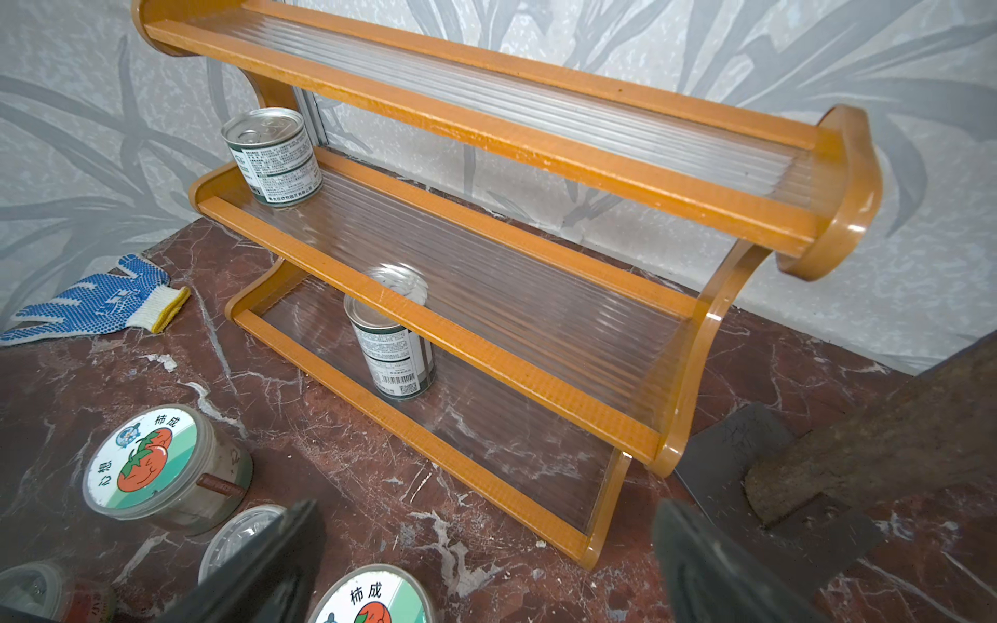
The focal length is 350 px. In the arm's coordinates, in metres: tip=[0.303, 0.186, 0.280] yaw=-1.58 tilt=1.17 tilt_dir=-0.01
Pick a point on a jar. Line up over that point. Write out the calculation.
Jar: pixel (167, 472)
Going straight down, the gripper lands at: (487, 598)
Error right in the picture: about -0.255 m
Error up in the picture: about 0.067 m
Picture right, in the arm's axes = (cos(yaw), sin(yaw)) = (cos(-1.58), sin(-1.58)) = (-0.009, -1.000)
Picture up, in the arm's axes = (-sin(yaw), cos(yaw)) = (1.000, -0.009)
Move = error right * picture right + error up * picture up = -0.255 * (-0.009, -1.000) + 0.067 * (1.000, -0.009) = (0.069, 0.254) m
Goal = tip + move = (0.303, 0.186) + (0.069, 0.254) = (0.372, 0.440) m
Distance to move = sqrt(0.069^2 + 0.254^2) = 0.263 m
Already lined up (within 0.02 m)? 0.263 >= 0.02, so no
